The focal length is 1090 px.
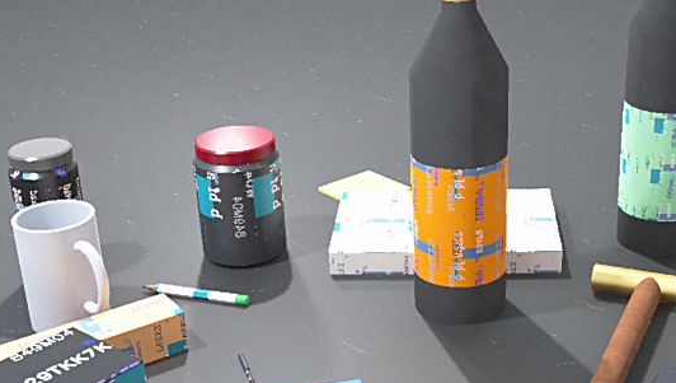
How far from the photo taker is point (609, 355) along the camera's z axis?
897mm

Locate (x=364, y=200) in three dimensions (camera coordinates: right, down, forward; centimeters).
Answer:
(2.9, 1.0, 123.1)

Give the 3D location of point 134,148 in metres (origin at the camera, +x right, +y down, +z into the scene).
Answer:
(-0.275, -0.058, 1.504)

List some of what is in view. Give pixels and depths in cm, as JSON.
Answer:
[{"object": "hammer", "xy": [618, 358], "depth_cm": 89.2}, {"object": "bottle", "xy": [459, 163], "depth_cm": 94.7}, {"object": "jar", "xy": [239, 196], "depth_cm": 110.8}]

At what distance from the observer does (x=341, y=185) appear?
52.50 inches

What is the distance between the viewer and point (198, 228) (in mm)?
1245

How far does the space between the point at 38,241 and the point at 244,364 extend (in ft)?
0.711

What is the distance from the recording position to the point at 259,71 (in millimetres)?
1819

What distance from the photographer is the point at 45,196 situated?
1080mm

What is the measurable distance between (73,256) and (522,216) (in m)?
0.468

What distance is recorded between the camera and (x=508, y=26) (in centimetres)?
202.6

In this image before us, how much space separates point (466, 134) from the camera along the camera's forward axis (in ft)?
3.073

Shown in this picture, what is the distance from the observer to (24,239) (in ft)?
3.278
